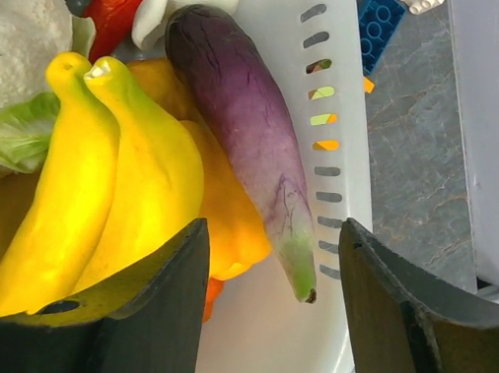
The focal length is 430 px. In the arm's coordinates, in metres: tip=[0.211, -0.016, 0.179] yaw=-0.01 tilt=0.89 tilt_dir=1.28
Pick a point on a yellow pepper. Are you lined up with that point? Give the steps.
Yellow pepper: at (242, 246)
Going straight down, the gripper lands at: (231, 206)
Offset right in the picture ≈ 0.006 m
Offset up in the picture ≈ -0.020 m
Picture right, in the arm's axes = (cos(yaw), sin(yaw)) = (cos(-0.01), sin(-0.01)) = (1.000, -0.010)
Picture up, in the arm's axes = (-sin(yaw), cos(yaw)) = (0.010, 1.000)
Move = offset right × picture right + offset up × picture up = 0.006 × (1.000, -0.010) + (-0.020) × (0.010, 1.000) = (0.006, -0.020) m
Target = tip + move = (0.211, -0.016) + (0.006, -0.020) = (0.217, -0.036) m
Length of the move = √(0.006² + (-0.020)²) = 0.021 m
Lined up (within 0.02 m)? 0.021 ≥ 0.02, so no
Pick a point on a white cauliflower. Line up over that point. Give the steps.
White cauliflower: at (6, 22)
Going straight down, the gripper lands at: (231, 206)
Offset right in the picture ≈ -0.096 m
Offset up in the picture ≈ 0.081 m
Picture right, in the arm's axes = (cos(yaw), sin(yaw)) = (cos(-0.01), sin(-0.01)) = (1.000, -0.010)
Picture up, in the arm's axes = (-sin(yaw), cos(yaw)) = (0.010, 1.000)
Move = offset right × picture right + offset up × picture up = -0.096 × (1.000, -0.010) + 0.081 × (0.010, 1.000) = (-0.095, 0.082) m
Target = tip + move = (0.211, -0.016) + (-0.095, 0.082) = (0.116, 0.066) m
Length of the move = √((-0.095)² + 0.082²) = 0.125 m
Already lined up (within 0.02 m)? 0.125 ≥ 0.02, so no
